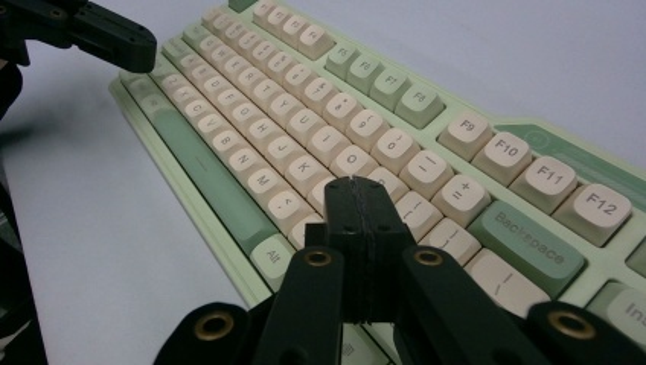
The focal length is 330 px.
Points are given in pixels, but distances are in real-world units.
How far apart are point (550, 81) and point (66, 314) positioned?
0.308 m

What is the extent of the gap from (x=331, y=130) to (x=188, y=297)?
112mm

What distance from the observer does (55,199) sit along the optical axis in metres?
0.222

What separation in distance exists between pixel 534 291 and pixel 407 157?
71mm

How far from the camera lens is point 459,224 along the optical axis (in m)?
0.135

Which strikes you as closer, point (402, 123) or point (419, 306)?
point (419, 306)

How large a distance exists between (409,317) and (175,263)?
0.149 metres

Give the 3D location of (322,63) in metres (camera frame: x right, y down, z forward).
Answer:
(0.000, -0.074, 0.206)

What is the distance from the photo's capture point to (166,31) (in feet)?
1.047

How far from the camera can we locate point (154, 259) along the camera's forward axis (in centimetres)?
18.4

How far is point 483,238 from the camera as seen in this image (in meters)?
0.128

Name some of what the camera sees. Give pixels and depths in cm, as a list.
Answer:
- green Backspace key [527,242]: 12.0 cm

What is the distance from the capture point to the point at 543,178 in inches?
5.07

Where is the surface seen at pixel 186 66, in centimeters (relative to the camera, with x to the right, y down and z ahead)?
(-9.4, -8.0, 22.8)

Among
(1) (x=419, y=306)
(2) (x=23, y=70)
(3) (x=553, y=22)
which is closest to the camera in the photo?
(1) (x=419, y=306)

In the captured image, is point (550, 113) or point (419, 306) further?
point (550, 113)

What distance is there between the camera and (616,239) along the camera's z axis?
120 millimetres

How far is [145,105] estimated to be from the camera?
0.708 ft
